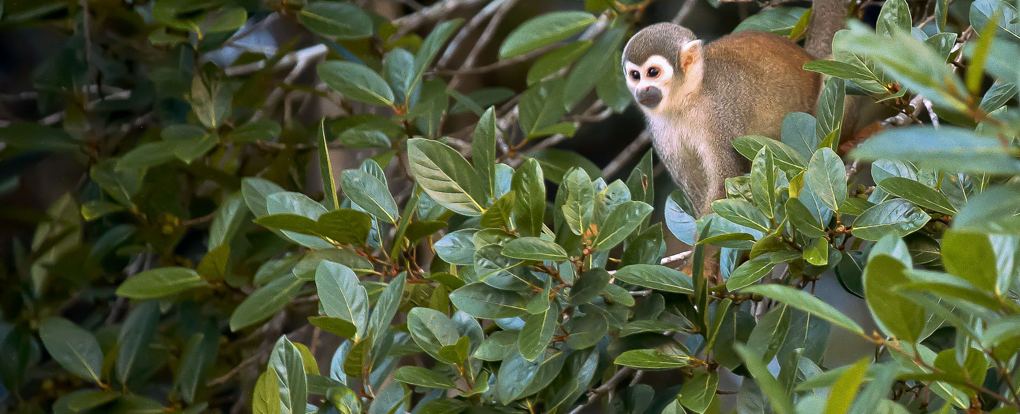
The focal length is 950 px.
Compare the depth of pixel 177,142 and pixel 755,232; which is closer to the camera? Of pixel 755,232 and pixel 177,142, the one nearer the lens is pixel 755,232.
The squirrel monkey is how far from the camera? The scene depth at the squirrel monkey is 24.0 in.
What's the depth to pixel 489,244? The distance between the lens and pixel 489,244 is 15.8 in.
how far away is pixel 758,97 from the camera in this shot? Along the camera's viewing axis, pixel 758,97 is 23.3 in out.
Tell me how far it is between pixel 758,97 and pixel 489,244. A straight line from pixel 758,97 to pixel 489,244 would be 10.4 in long.
